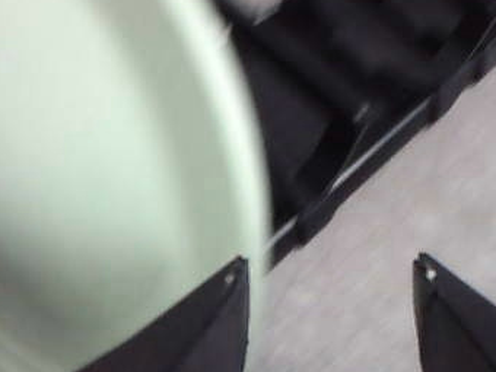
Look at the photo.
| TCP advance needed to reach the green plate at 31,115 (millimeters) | 82 |
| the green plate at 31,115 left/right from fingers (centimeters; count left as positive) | 9.3 |
